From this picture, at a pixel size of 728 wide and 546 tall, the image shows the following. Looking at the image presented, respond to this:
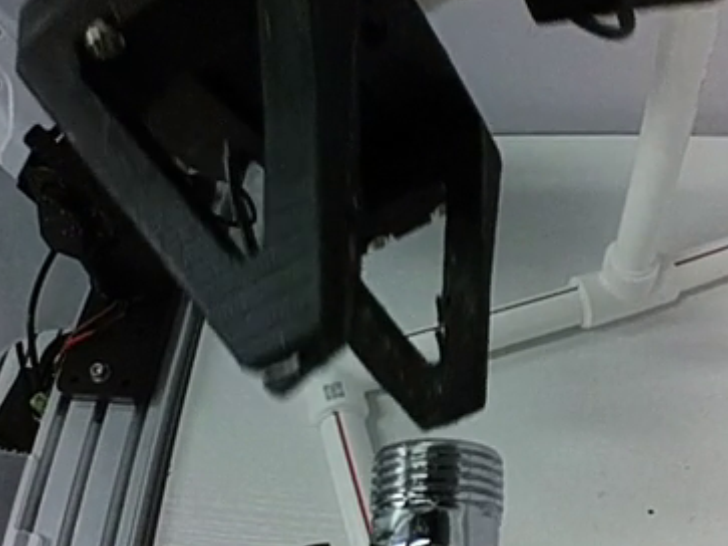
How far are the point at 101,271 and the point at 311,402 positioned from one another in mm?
160

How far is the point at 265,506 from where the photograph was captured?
37.9 cm

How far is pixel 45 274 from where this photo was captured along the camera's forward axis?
0.507 metres

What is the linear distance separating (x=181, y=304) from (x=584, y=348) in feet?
0.888

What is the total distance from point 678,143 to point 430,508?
28.0 centimetres

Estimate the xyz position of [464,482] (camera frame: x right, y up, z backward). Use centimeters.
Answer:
(1.4, -3.0, -9.4)

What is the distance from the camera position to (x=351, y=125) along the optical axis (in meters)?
0.099

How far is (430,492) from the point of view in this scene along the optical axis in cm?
9.3

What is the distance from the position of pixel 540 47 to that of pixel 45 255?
429 mm

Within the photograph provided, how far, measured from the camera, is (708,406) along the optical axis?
37.5cm

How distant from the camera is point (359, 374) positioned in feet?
1.387

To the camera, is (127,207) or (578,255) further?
(578,255)

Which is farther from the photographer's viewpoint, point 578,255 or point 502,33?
point 502,33

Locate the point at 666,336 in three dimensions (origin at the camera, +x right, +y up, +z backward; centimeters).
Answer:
(19.2, -4.1, -41.0)

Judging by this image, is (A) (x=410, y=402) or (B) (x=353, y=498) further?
(B) (x=353, y=498)

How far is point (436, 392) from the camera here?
0.520ft

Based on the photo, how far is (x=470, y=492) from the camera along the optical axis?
0.093m
